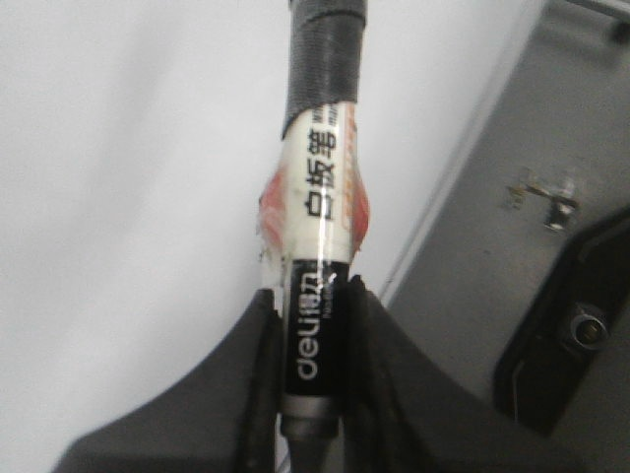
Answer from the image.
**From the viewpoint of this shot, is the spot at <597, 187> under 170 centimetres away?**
Yes

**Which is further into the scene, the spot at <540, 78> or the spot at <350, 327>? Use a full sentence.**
For the spot at <540, 78> versus the spot at <350, 327>, the deeper object is the spot at <540, 78>.

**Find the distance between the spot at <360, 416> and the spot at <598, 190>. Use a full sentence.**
The direct distance between the spot at <360, 416> and the spot at <598, 190> works out to 105.2 centimetres.

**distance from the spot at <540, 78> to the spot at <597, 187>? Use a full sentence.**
The segment joining the spot at <540, 78> and the spot at <597, 187> has a length of 25.8 centimetres.

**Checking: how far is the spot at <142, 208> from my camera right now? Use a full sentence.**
From the lens, the spot at <142, 208> is about 25.9 centimetres away.

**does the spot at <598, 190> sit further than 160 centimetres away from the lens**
No

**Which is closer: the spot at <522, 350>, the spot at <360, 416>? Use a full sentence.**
Of the spot at <522, 350> and the spot at <360, 416>, the shallower in depth is the spot at <360, 416>.

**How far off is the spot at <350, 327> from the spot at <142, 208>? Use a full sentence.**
The vector from the spot at <142, 208> to the spot at <350, 327> has a length of 18.4 centimetres.

